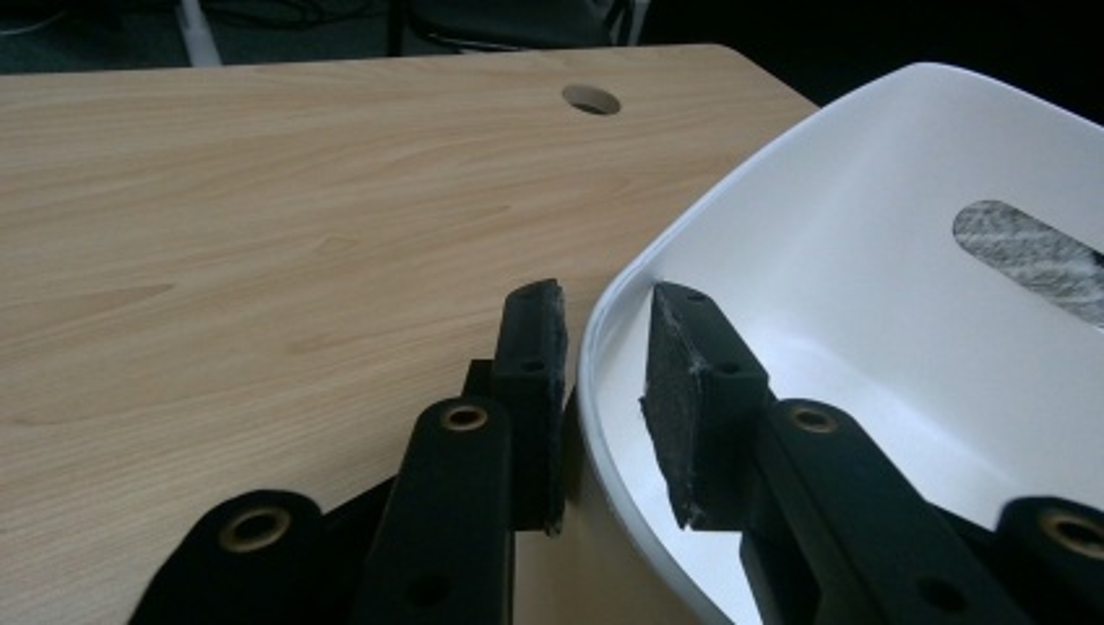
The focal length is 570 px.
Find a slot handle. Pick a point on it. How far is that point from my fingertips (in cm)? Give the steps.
Where the fingertips would meet: at (603, 346), depth: about 11.2 cm
Slot handle: at (1029, 256), depth: about 21.2 cm
Forward = object depth - fingertip depth = 21.2 - 11.2 = 10.0 cm
Right of the fingertips: about 17.1 cm
Down from the fingertips: about -2.8 cm
Straight-line distance = sqrt(forward^2 + right^2 + down^2) = sqrt(10.0^2 + 17.1^2 + (-2.8)^2) = 20.0 cm
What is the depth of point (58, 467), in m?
0.189
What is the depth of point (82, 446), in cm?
19.4
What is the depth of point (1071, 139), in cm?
19.1
